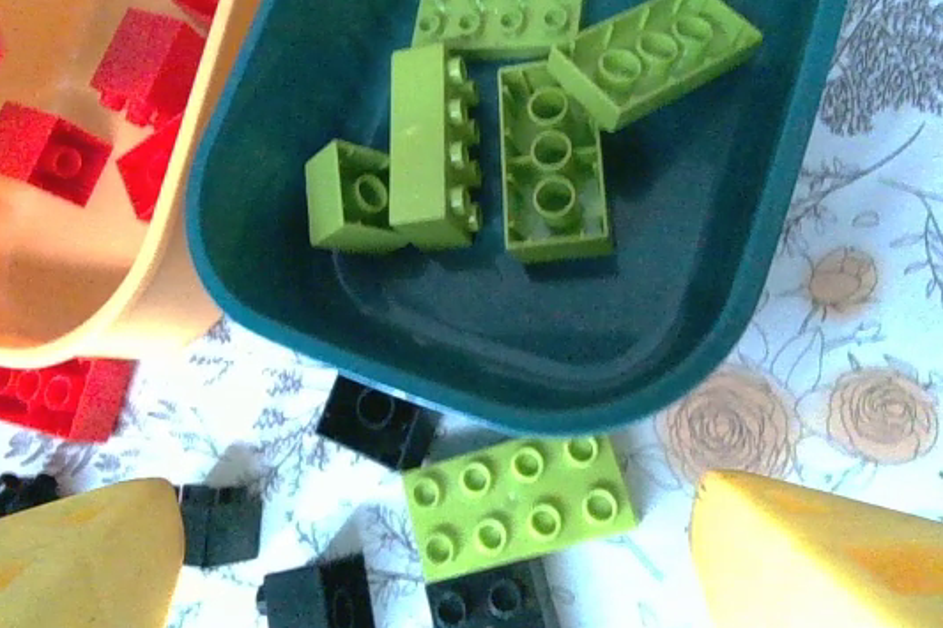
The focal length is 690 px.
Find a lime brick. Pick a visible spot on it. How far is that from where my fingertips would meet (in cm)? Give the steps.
Where the fingertips would meet: pixel (436, 510), depth ≈ 9.3 cm
Lime brick: pixel (519, 499), depth ≈ 19.7 cm
Forward = object depth - fingertip depth = 19.7 - 9.3 = 10.4 cm
Right of the fingertips ≈ 2.5 cm
Down from the fingertips ≈ 3.7 cm
Distance = √(forward² + right² + down²) = √(10.4² + 2.5² + 3.7²) = 11.3 cm
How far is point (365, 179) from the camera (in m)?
0.237
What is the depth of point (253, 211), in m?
0.225
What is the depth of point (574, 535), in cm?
19.0
